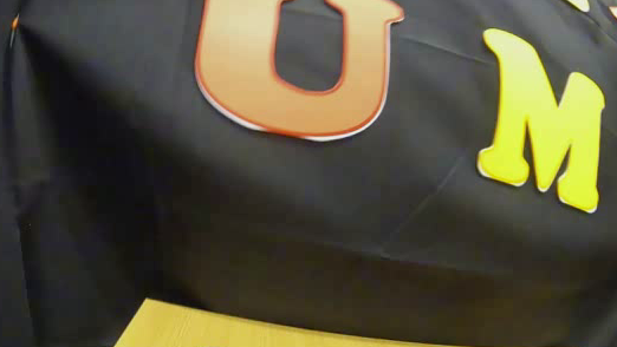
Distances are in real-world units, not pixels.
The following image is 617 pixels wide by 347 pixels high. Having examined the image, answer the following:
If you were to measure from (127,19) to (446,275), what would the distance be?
0.664 metres

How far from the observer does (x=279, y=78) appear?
0.527 metres

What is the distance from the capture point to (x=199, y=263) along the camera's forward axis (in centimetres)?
55.0

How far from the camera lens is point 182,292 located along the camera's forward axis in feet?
1.841

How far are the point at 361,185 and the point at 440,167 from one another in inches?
5.48

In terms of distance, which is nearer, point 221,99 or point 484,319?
point 221,99

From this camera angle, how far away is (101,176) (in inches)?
19.47

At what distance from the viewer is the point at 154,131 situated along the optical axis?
0.490 metres

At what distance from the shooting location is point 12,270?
416 millimetres

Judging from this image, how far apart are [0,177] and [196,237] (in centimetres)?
31.3

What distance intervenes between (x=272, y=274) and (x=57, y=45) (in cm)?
51.2

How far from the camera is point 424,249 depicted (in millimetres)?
575

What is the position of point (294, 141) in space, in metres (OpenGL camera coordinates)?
(-0.017, 0.051, -0.530)

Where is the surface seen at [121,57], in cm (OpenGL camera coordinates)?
(-24.6, 19.9, -46.9)

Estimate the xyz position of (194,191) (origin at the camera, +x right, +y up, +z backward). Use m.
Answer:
(-0.161, -0.028, -0.516)

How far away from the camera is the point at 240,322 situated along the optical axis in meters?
0.560

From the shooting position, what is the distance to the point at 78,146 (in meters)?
0.477

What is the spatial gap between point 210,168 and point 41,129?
0.859ft

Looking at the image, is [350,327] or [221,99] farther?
[350,327]

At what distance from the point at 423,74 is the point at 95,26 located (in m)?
0.497
